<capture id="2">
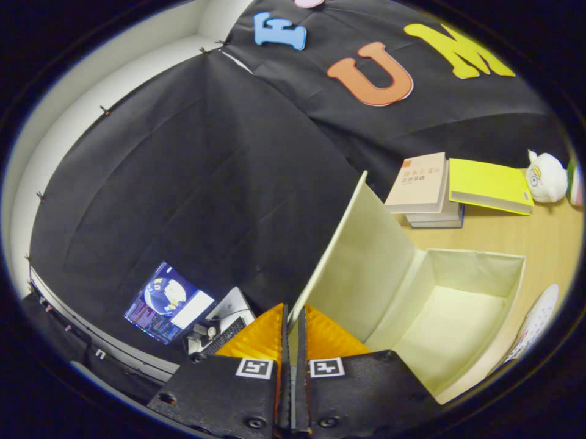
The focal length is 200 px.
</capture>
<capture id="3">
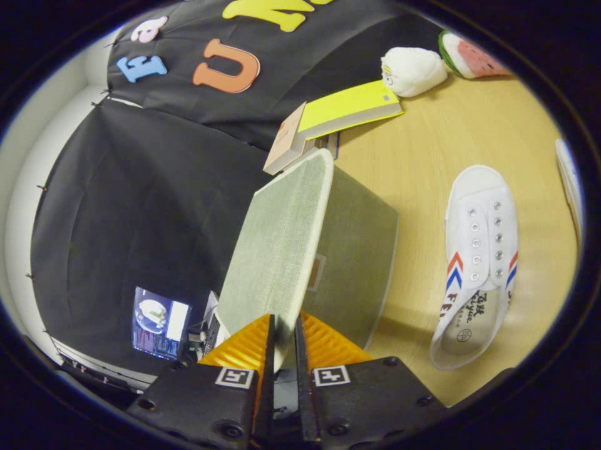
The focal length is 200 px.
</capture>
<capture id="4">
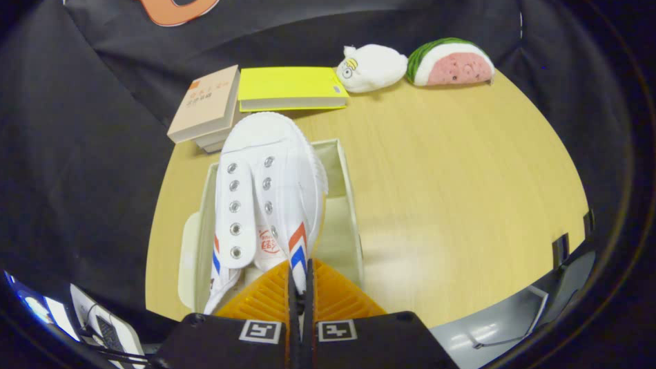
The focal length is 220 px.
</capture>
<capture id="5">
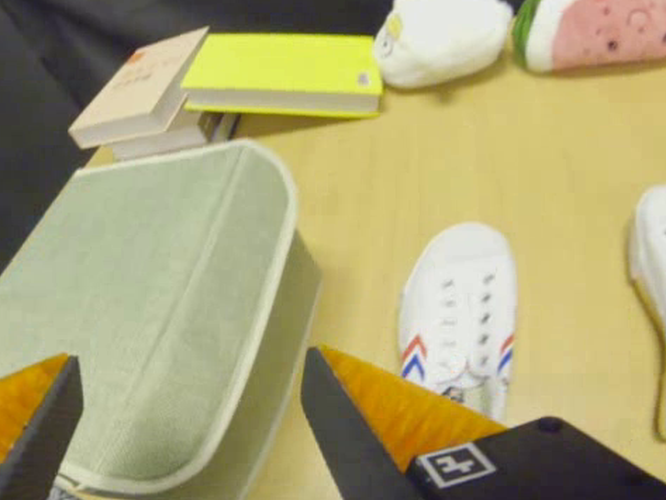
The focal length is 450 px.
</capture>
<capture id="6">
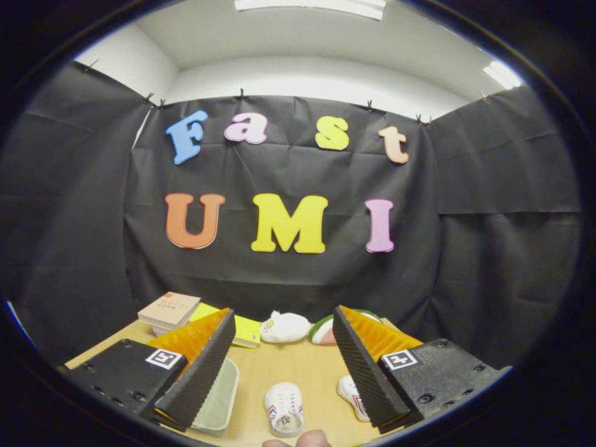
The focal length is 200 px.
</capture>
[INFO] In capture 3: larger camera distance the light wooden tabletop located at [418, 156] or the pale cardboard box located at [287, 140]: the pale cardboard box
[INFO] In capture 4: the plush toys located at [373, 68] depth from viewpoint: 48 centimetres
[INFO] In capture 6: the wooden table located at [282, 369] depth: 45 centimetres
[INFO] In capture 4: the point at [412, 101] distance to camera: 53 centimetres
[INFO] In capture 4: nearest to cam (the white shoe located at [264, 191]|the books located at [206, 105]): the white shoe
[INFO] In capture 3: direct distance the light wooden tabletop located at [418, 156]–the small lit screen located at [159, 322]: 124 centimetres
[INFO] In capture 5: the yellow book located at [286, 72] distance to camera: 55 centimetres
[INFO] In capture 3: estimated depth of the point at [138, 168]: 79 centimetres
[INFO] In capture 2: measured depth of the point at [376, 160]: 89 centimetres
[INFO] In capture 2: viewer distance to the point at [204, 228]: 85 centimetres
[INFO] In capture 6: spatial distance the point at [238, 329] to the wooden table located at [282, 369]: 24 centimetres
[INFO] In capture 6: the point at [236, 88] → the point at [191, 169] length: 72 centimetres
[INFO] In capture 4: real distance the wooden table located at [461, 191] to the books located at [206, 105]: 60 centimetres
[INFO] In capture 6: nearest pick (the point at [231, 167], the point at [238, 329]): the point at [238, 329]
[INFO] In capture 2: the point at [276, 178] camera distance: 92 centimetres
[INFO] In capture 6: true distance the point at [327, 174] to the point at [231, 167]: 48 centimetres
